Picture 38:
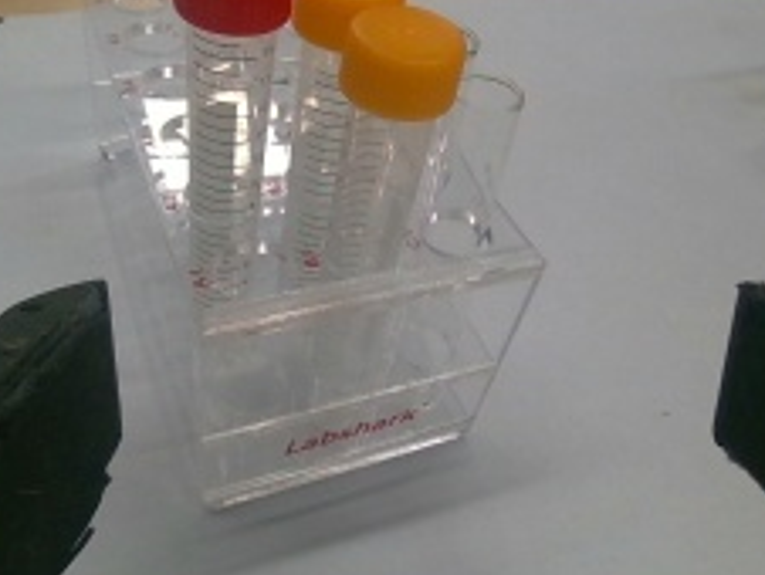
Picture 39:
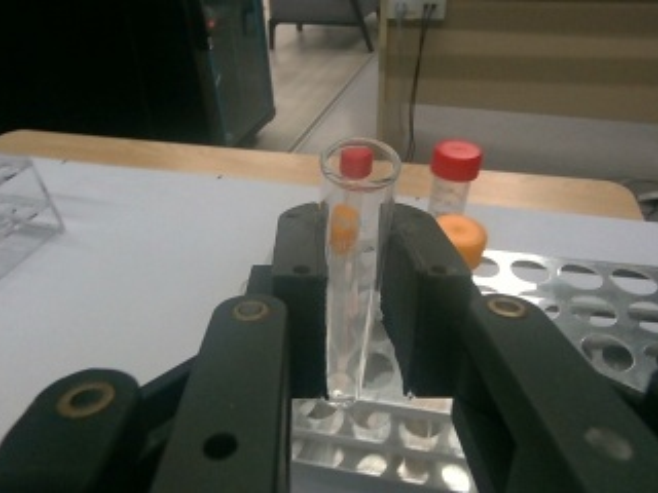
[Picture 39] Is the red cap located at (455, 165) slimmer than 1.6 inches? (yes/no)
yes

